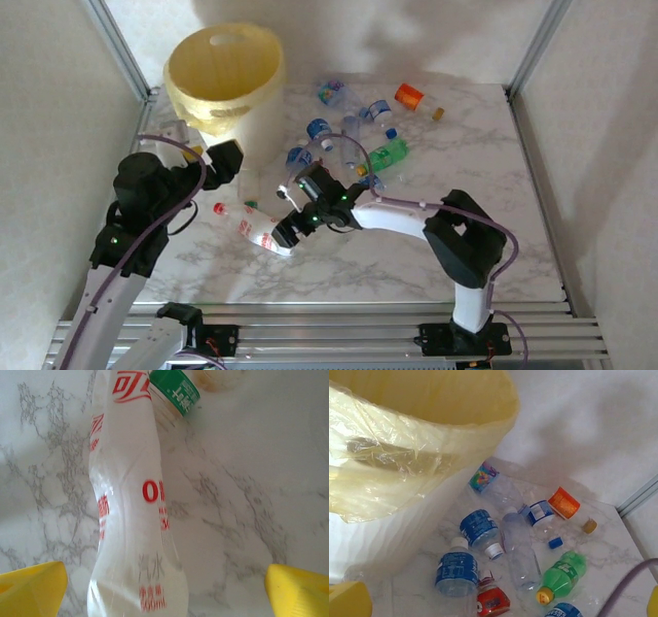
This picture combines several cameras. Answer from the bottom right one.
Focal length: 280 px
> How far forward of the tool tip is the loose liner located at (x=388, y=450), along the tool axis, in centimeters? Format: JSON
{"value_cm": 12.0}
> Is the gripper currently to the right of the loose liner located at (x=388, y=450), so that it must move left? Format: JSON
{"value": true}
